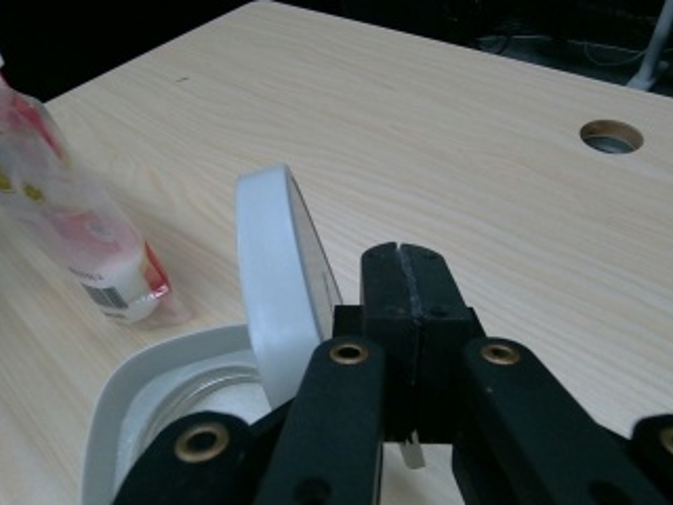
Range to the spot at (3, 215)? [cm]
41.3 cm
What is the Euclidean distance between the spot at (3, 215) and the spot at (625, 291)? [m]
0.495 m
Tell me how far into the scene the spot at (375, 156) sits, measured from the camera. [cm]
39.6 cm
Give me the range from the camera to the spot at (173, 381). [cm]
17.9 cm
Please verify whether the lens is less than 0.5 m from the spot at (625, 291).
yes
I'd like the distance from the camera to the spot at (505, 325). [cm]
27.2 cm
